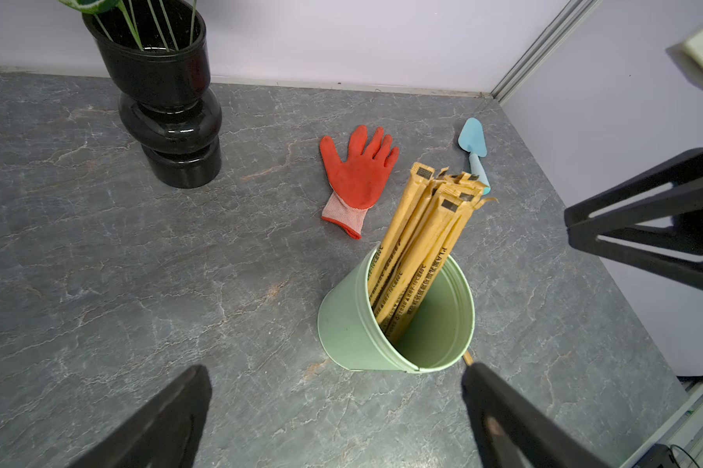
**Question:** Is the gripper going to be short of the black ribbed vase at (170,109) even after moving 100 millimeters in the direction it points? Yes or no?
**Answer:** yes

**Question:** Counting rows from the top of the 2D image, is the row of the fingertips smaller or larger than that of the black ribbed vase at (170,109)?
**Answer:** larger

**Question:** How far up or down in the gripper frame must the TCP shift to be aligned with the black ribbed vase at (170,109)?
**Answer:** 70 millimeters up

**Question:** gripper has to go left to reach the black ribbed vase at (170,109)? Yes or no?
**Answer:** yes

